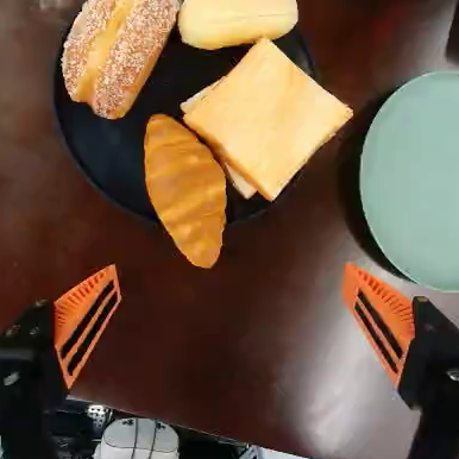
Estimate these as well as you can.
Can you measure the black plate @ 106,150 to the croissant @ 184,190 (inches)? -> Around 3.7 in
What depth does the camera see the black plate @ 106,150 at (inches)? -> Around 10.4 in
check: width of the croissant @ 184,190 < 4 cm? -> Nope
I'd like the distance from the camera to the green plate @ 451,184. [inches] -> Around 13.1 in
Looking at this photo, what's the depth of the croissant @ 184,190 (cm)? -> Around 22.7 cm
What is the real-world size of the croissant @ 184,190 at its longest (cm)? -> Around 11.8 cm
